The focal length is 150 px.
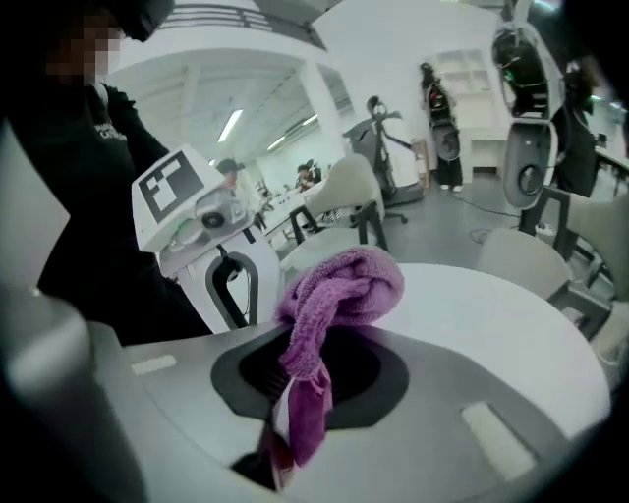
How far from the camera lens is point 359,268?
0.08 meters

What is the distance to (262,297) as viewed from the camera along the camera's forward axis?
0.400 feet

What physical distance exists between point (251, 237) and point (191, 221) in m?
0.06

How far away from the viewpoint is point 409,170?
1.45 meters

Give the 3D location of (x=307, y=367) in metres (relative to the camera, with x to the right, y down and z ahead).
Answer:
(-0.004, 0.071, 0.073)

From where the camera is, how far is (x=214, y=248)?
0.12 metres

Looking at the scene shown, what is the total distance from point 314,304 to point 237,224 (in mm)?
101

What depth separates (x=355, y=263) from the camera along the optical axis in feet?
0.26

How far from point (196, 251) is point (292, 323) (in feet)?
0.35

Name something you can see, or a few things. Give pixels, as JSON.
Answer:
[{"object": "cloth", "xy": [338, 285]}]

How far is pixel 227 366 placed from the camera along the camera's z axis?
4.5cm

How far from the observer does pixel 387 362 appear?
5.3 centimetres

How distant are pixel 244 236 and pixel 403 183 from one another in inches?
76.13

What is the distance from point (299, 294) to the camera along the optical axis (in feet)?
0.28

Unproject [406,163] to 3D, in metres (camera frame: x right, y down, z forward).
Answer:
(1.077, -0.969, 1.422)

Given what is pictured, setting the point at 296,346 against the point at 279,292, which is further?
the point at 279,292

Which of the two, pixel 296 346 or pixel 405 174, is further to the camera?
pixel 405 174

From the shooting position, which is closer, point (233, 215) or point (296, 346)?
point (296, 346)
